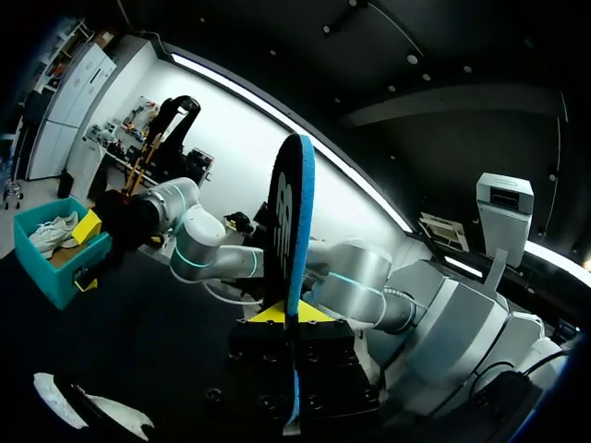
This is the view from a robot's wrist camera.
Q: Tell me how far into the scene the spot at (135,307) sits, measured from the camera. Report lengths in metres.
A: 0.4 metres
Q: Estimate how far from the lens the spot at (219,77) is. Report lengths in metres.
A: 2.1 metres
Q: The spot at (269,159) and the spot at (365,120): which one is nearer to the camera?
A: the spot at (365,120)
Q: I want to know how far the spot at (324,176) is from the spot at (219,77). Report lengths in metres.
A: 2.5 metres
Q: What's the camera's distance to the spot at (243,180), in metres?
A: 3.0 metres
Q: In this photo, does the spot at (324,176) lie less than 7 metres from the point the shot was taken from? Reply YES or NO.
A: YES
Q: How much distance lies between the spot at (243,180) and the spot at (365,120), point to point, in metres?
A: 2.1 metres
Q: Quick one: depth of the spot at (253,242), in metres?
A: 2.0 metres
